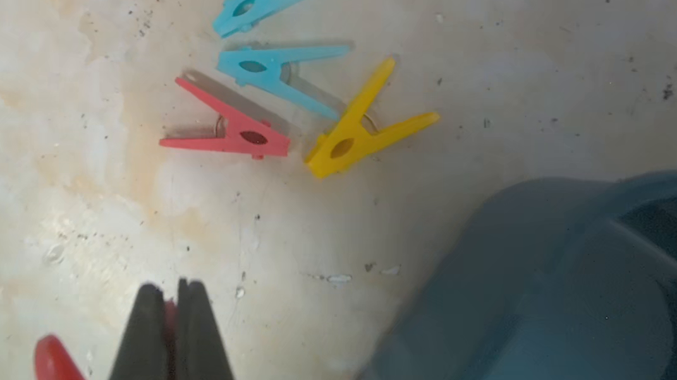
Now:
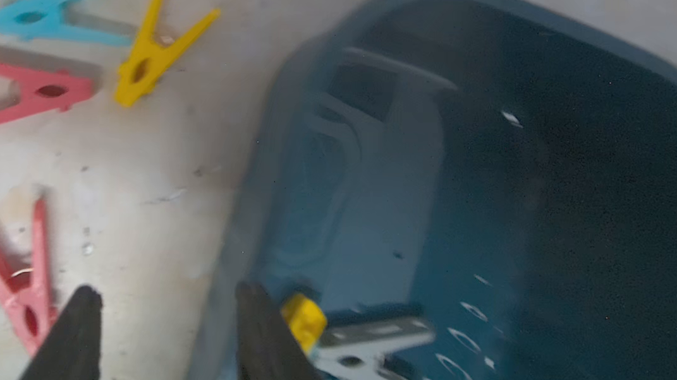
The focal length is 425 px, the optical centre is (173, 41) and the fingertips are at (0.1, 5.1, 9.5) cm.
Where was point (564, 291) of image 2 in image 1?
out of view
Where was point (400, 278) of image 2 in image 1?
out of view
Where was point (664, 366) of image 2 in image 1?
out of view
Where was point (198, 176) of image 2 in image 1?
[367, 270]
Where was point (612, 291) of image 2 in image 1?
out of view
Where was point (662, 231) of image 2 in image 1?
out of view
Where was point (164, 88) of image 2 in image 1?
[356, 171]
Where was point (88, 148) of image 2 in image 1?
[267, 200]
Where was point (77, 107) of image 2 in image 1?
[269, 159]
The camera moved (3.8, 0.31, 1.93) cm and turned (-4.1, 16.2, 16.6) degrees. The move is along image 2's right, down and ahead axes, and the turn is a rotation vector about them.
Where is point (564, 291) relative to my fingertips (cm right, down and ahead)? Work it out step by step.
Same point in image 1: out of view, so can't triangulate
Depth: about 19.0 cm
Right of the camera: about 17.6 cm
Down from the camera: about 10.4 cm
Offset = (right, down, depth) - fingertips = (17.6, 10.4, 19.0) - (0.1, 5.1, 9.5) = (17.5, 5.3, 9.5) cm
Between the fingers? no
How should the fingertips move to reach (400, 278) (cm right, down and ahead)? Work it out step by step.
Same point in image 1: out of view, so can't triangulate
Depth: about 19.4 cm
Right of the camera: about 10.4 cm
Down from the camera: about 10.1 cm
Offset = (right, down, depth) - fingertips = (10.4, 10.1, 19.4) - (0.1, 5.1, 9.5) = (10.3, 5.0, 9.9) cm
Between the fingers? no
